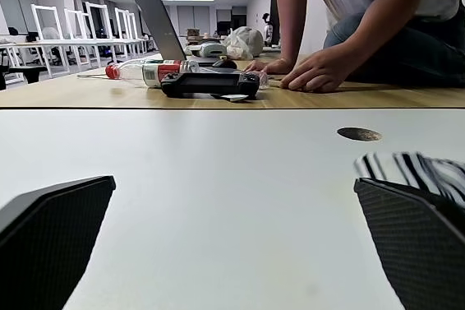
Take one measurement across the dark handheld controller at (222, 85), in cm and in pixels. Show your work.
Physical size ≈ 19.5 cm
Opposite edges: (161, 85), (259, 85)
Apparent size = 259 − 161 = 98 px
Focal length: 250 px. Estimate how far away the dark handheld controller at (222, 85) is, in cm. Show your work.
Distance = focal length × physical size / apparent size = 250 × 19.5 / 98 = 49.7 cm
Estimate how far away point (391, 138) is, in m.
0.31
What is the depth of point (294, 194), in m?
0.20
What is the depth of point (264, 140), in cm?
30.2
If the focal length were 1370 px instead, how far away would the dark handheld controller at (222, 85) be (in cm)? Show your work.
Distance = focal length × physical size / apparent size = 1370 × 19.5 / 98 = 272.6 cm
